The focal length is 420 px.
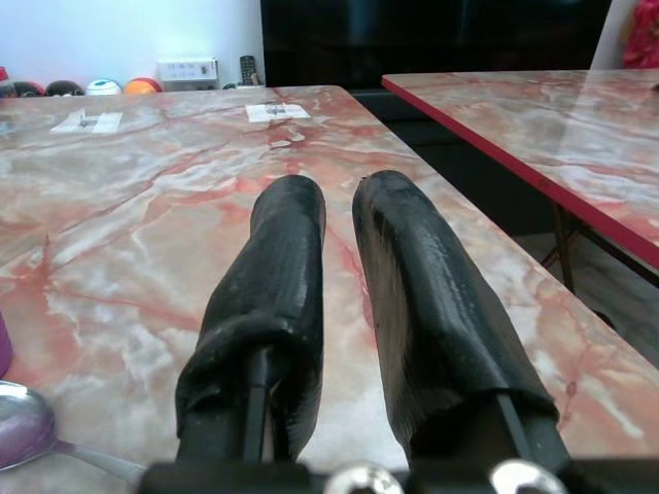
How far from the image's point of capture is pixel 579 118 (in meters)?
0.672

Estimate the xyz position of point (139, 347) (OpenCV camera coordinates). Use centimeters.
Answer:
(-11.5, 6.5, 26.0)

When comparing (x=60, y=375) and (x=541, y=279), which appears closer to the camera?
(x=60, y=375)

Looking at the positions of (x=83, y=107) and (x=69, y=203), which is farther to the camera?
(x=83, y=107)

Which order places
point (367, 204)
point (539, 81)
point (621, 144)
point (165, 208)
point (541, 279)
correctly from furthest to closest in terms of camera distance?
point (539, 81) > point (621, 144) > point (165, 208) > point (541, 279) > point (367, 204)

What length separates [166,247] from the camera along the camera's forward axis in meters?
0.358

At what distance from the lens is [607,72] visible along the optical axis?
1.028m

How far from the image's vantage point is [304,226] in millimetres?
77

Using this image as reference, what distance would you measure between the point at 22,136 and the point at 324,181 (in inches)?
18.64

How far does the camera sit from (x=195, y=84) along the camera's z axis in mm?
1293

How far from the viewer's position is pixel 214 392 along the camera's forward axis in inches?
2.82

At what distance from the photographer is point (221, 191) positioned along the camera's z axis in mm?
453

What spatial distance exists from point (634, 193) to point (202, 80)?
3.923 ft

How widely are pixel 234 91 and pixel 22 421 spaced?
31.11 inches

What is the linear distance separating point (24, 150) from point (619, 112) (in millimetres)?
929

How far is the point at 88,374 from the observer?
24.2 centimetres

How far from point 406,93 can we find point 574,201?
1.580ft

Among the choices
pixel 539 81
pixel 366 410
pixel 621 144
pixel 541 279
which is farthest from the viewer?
pixel 539 81

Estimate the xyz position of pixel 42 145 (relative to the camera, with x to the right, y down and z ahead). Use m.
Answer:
(-0.390, -0.136, 0.580)

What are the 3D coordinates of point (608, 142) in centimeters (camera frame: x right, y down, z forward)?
(39.3, -13.9, 56.7)

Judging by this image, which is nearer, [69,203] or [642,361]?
[642,361]

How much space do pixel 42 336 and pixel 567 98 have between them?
2.958ft

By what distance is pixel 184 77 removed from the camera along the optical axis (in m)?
1.273
